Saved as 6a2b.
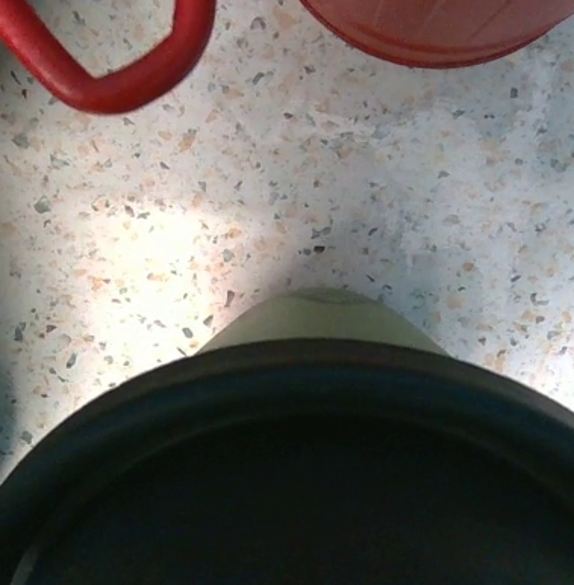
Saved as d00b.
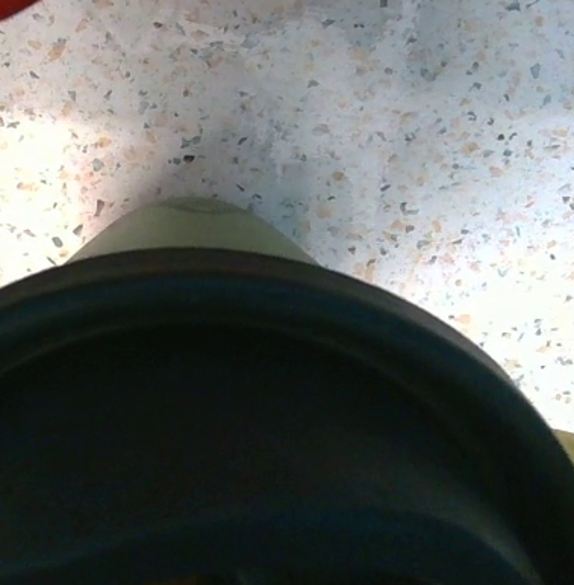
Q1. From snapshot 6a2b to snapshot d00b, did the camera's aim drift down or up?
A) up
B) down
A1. B) down

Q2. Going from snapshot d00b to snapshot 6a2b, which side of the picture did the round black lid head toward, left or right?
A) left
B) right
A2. B) right

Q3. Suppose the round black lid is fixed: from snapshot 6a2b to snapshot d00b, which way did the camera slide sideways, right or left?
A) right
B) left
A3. A) right

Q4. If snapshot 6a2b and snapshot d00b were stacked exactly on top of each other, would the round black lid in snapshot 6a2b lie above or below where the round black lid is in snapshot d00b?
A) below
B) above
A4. A) below

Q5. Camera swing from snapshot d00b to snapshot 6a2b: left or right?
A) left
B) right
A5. A) left

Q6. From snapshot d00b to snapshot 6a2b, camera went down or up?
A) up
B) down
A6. A) up

